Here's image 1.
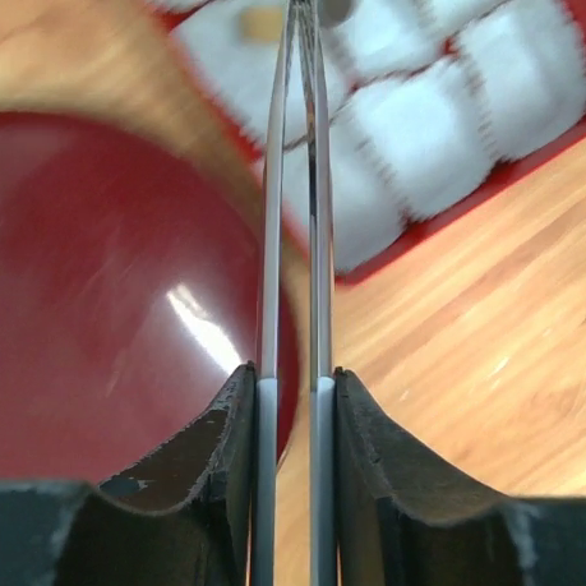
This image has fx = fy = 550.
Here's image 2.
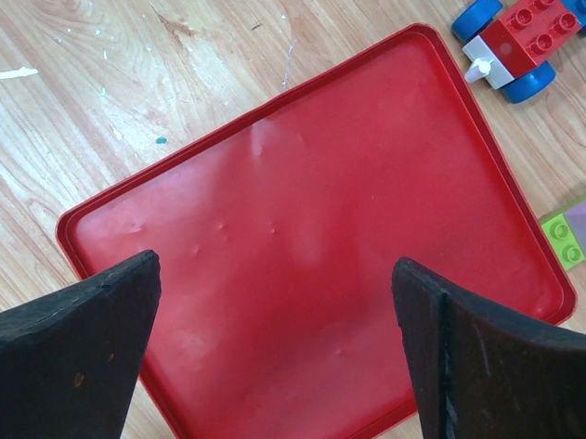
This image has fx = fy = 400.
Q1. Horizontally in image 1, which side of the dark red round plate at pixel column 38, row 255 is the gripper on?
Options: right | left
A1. right

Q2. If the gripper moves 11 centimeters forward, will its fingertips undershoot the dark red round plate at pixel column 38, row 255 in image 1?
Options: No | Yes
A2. Yes

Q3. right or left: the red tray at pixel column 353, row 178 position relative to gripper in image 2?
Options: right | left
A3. right

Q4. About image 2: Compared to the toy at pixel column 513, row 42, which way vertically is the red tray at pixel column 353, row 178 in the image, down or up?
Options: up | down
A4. down

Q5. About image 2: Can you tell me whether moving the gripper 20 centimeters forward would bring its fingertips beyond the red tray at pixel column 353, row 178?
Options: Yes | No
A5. Yes

